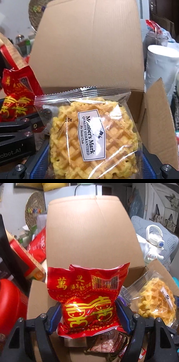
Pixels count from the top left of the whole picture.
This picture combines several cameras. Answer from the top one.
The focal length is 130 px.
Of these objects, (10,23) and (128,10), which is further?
(10,23)

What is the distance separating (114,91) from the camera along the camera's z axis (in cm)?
12.6

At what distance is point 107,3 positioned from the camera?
0.23 metres

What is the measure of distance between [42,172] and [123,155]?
6.4cm

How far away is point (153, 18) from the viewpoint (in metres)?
0.95

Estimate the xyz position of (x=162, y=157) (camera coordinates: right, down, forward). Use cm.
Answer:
(6.4, 5.7, 8.6)

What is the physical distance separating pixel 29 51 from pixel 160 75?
1.698 feet

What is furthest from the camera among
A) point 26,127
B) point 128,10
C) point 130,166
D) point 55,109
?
point 128,10

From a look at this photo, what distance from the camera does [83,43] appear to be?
0.722ft

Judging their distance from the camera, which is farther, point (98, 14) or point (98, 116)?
point (98, 14)

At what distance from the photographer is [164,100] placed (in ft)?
0.38

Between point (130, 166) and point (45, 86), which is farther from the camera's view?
point (45, 86)

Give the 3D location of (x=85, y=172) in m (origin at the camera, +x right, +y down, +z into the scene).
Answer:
(-0.003, 0.059, 0.077)

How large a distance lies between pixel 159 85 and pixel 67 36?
0.19 meters

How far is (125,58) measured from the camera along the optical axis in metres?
0.19

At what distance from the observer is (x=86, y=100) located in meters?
0.12

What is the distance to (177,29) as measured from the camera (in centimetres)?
257.0

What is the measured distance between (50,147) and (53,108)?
42 millimetres

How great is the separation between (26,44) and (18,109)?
0.46 m

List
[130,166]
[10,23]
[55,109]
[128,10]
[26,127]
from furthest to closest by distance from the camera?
[10,23], [128,10], [55,109], [26,127], [130,166]

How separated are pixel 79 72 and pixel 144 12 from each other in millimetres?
704

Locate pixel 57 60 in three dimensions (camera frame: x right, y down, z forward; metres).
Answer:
(-0.060, -0.056, 0.230)

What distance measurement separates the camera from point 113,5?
22.2cm
